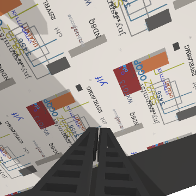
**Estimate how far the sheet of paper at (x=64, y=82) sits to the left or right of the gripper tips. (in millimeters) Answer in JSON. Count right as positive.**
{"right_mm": -32}

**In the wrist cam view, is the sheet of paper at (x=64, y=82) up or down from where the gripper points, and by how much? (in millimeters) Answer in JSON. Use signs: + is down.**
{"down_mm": -15}

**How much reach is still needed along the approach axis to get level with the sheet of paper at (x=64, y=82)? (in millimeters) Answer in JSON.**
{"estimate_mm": 50}

